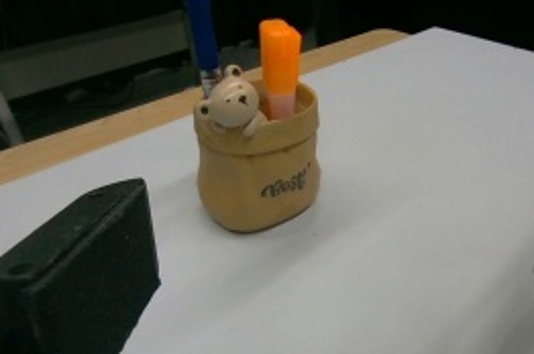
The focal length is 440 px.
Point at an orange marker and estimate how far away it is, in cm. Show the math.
Location: (280, 35)
Endpoints: (280, 19), (280, 119)
Size in the image = 119 − 19 = 100 px
Physical size ≈ 5.5 cm
Depth = focal length × physical size / size in the image = 440 × 5.5 / 100 = 24.2 cm
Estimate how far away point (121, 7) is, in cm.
193.7
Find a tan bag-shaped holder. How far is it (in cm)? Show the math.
Location: (257, 173)
Endpoints: (201, 162), (315, 155)
Size in the image = √((315 − 201)² + (162 − 155)²) = 114 px
Physical size ≈ 7.2 cm
Depth = focal length × physical size / size in the image = 440 × 7.2 / 114 = 27.8 cm
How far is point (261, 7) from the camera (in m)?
2.460
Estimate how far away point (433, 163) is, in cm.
36.4
